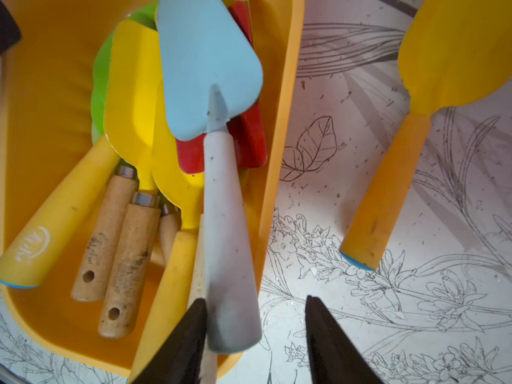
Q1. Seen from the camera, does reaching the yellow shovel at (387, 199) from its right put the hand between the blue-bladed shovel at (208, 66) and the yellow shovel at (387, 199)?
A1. no

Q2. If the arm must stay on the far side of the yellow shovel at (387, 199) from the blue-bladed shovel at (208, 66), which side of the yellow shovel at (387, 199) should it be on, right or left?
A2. right

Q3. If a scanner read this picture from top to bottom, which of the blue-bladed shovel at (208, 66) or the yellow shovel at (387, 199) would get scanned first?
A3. the blue-bladed shovel

